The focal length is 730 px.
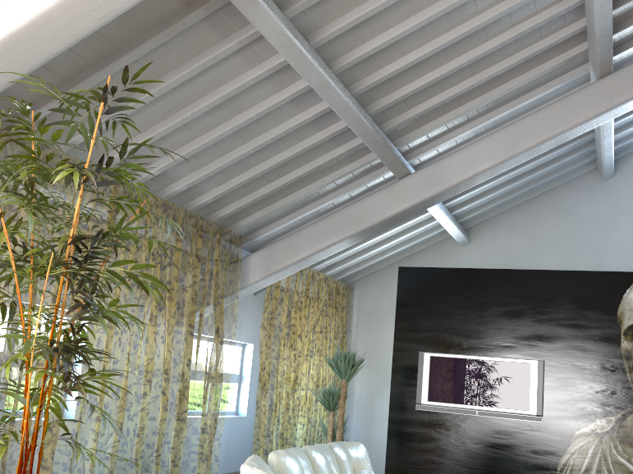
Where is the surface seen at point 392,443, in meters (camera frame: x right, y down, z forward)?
(0.85, 2.31, 8.13)

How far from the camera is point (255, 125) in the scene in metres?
5.78

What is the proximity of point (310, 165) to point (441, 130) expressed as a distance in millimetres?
1356

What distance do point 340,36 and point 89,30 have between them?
2155 mm

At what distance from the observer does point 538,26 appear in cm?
579

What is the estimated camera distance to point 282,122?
5887 millimetres

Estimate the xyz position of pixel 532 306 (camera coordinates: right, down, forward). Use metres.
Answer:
(2.33, 0.75, 7.90)

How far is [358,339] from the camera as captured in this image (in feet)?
33.7

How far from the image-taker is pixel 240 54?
489 cm

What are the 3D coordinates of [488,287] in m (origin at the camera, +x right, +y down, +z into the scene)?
(1.91, 0.56, 8.11)

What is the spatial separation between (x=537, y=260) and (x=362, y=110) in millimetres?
4702

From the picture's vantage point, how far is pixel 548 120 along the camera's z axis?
6.64 m

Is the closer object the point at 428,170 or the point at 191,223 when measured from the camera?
the point at 428,170

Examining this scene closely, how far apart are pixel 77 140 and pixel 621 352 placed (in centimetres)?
567

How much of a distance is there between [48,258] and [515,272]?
19.0 ft

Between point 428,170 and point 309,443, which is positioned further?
point 309,443

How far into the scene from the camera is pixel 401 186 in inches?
277

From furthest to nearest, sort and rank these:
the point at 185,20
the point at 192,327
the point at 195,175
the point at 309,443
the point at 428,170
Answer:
the point at 309,443
the point at 192,327
the point at 428,170
the point at 195,175
the point at 185,20

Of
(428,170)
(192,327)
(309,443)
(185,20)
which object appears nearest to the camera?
(185,20)

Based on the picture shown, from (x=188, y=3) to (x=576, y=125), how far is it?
3842 millimetres

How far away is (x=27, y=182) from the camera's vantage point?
11.3ft

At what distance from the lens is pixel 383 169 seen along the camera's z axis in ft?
24.1

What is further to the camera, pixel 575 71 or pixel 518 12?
pixel 575 71
